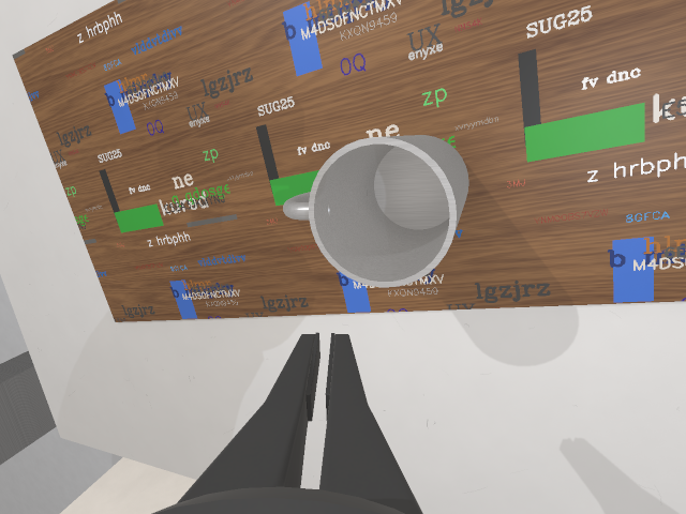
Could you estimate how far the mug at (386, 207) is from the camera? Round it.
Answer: 29 centimeters from the camera.
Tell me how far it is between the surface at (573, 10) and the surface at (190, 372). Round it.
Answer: I'd say 47 centimeters.
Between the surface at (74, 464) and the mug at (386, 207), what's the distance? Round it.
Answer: Around 243 centimeters, point to point.
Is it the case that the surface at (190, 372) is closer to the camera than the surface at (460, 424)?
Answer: No.
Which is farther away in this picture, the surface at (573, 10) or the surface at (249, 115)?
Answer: I think the surface at (249, 115).
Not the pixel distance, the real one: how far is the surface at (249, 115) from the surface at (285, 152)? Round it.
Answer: My estimate is 4 centimeters.
